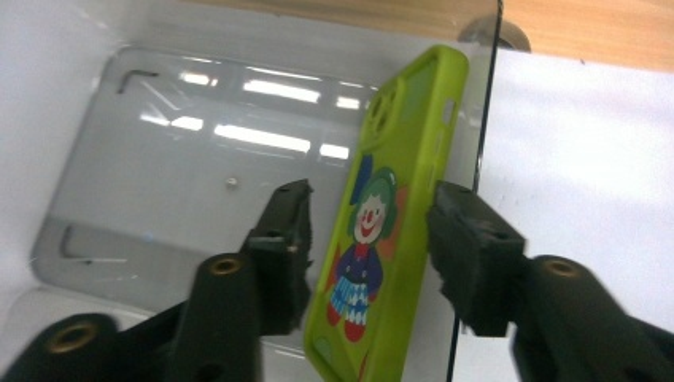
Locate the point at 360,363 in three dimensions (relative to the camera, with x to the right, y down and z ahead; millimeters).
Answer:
(9, 66, 130)

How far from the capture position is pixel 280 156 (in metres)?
0.215

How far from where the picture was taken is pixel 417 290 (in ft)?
0.411

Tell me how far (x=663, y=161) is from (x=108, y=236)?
336 millimetres

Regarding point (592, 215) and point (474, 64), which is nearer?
point (474, 64)

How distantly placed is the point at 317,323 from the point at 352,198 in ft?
0.223

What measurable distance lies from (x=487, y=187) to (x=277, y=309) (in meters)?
0.166

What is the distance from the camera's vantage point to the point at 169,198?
213mm

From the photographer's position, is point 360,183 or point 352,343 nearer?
point 352,343

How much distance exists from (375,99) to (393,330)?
0.131 metres

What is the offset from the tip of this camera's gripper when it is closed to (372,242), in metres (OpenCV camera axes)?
(0.007, 0.016, 0.039)

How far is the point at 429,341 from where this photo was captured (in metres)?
0.112

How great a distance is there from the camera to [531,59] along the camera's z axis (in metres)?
0.221

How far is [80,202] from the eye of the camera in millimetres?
216

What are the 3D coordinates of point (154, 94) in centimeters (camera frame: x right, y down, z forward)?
(-12.1, -6.3, 22.8)

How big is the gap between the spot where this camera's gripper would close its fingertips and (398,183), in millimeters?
39

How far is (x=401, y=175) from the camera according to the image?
0.474ft

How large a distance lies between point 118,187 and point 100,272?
5.3 cm

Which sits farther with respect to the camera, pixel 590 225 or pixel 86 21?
pixel 86 21

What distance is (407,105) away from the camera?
161 millimetres

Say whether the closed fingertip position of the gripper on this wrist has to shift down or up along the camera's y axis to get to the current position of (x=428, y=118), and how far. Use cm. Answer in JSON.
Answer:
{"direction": "up", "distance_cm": 3.5}

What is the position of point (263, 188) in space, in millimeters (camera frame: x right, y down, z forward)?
(-45, -1, 212)

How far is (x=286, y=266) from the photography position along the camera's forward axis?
76 millimetres

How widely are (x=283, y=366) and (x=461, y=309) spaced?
145 mm

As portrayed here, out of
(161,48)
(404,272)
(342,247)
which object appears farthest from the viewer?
(161,48)

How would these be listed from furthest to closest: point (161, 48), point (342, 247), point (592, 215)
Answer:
1. point (161, 48)
2. point (592, 215)
3. point (342, 247)

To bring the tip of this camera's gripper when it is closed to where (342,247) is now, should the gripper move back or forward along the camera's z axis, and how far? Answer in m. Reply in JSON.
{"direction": "forward", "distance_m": 0.066}
